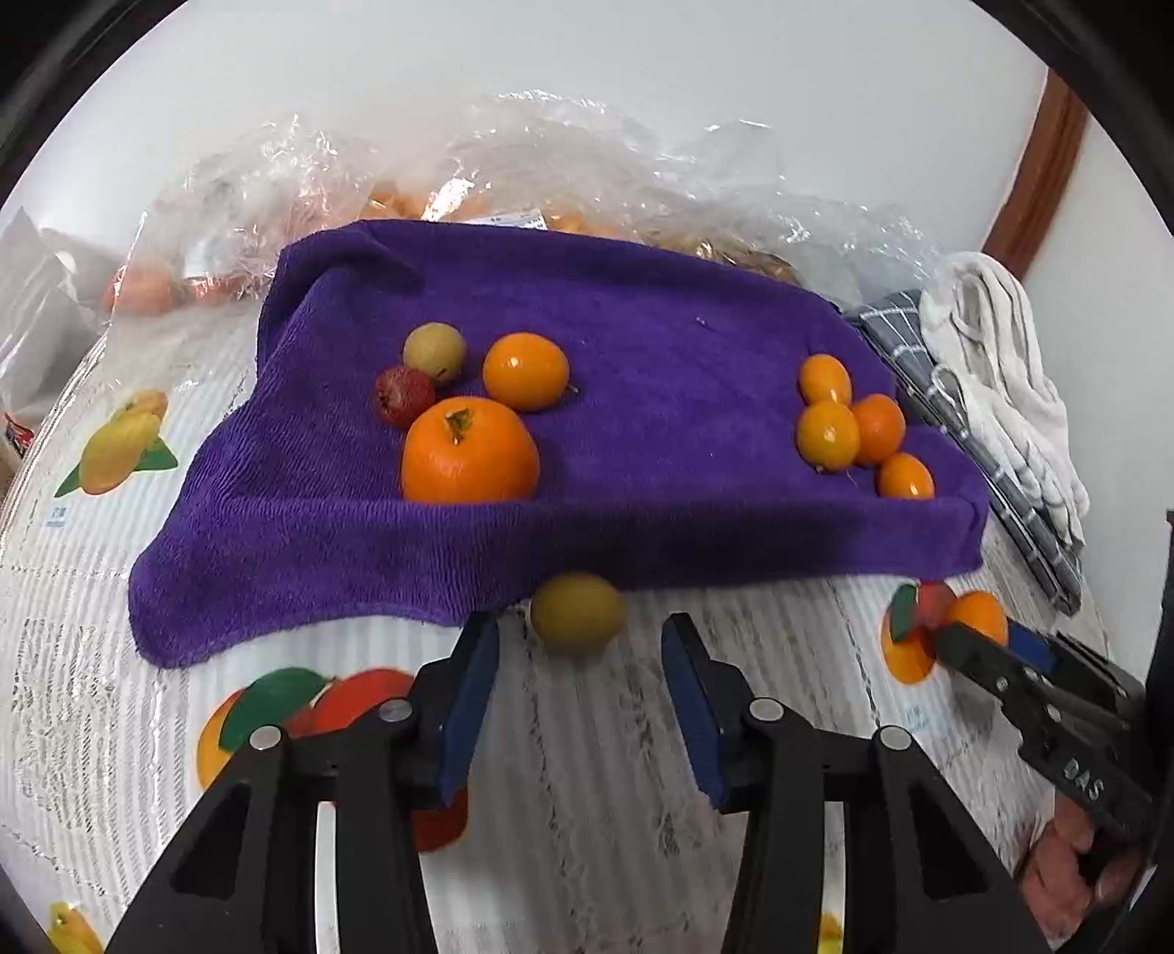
hey which is further back, the purple towel or the yellow-green fruit
(1) the purple towel
(2) the yellow-green fruit
=> 1
Distance of the tablecloth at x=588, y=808 from the lens?
(1) 4 inches
(2) 7 inches
=> 1
Determine the physical width of the yellow-green fruit. Measure in inches.
=> 1 inch.
Between the yellow-green fruit at x=578, y=611 and the purple towel at x=661, y=353, what's the distance?
(1) 9 inches
(2) 14 inches
(3) 4 inches
(4) 6 inches
=> 4
